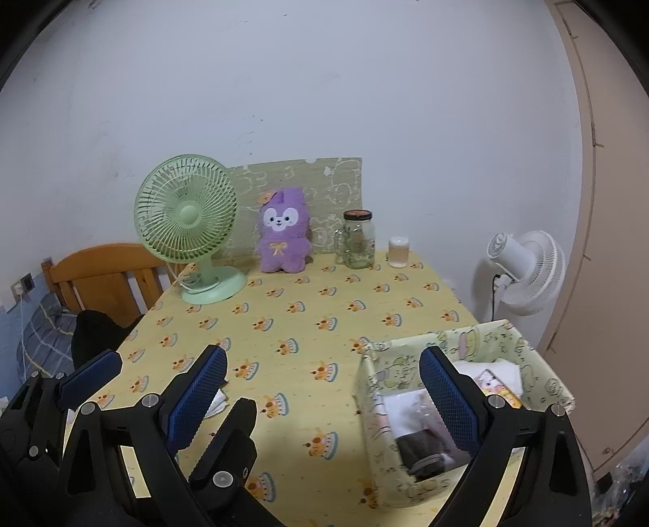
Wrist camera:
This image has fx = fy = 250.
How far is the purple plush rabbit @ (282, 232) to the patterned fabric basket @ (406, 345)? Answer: 0.451 m
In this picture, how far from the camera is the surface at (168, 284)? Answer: 0.757 m
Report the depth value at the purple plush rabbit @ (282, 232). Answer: 0.610 m
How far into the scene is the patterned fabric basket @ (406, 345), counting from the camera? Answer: 0.243 m
